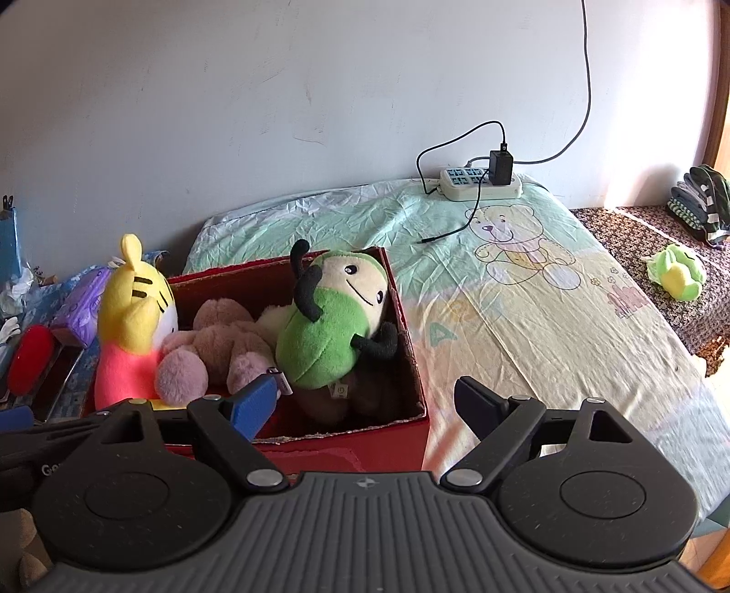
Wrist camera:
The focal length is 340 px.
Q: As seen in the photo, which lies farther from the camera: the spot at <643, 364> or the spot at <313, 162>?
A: Probably the spot at <313, 162>.
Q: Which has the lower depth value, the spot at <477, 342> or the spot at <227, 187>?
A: The spot at <477, 342>, I think.
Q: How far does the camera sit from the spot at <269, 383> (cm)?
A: Looks like 12.1 cm.
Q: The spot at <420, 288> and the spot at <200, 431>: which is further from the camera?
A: The spot at <420, 288> sits farther back.
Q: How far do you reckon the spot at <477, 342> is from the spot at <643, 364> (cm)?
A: They're about 23.7 cm apart.
